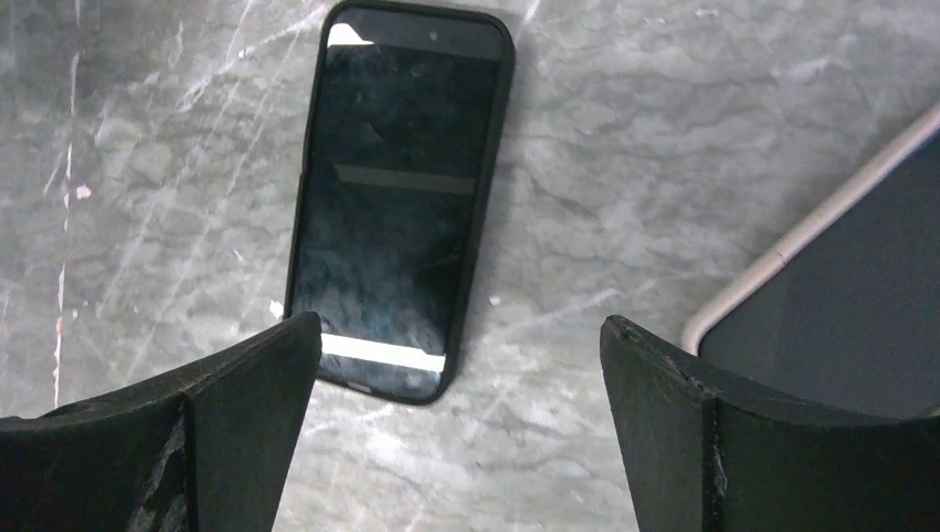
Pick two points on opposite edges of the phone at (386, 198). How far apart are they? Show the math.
Physical size ≈ 7.5 cm
Edge pixels: (300, 185), (484, 214)
Size in pixels = √((484 - 300)² + (214 - 185)²) = 186 px
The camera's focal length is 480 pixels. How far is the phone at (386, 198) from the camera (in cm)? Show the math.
Distance from the camera = focal length · physical size / size in pixels = 480 · 7.5 / 186 = 19.4 cm
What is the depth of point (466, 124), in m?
0.178
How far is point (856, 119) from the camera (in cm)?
16.2
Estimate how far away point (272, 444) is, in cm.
11.4
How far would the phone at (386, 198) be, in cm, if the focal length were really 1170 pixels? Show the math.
Distance from the camera = focal length · physical size / size in pixels = 1170 · 7.5 / 186 = 47.2 cm
